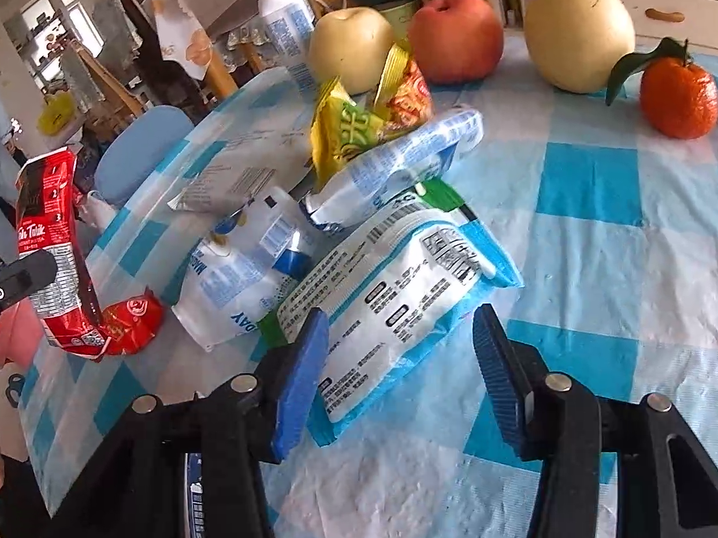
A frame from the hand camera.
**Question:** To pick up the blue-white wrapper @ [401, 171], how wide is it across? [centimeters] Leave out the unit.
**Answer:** 2.1

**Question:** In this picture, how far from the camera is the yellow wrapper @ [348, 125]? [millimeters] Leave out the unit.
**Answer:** 170

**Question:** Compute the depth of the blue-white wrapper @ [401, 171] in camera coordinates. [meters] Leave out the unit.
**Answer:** 0.150

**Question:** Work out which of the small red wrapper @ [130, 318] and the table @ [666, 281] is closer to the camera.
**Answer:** table

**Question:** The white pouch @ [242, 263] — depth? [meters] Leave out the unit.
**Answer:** 0.168

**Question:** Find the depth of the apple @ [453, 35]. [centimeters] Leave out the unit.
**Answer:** 22.5

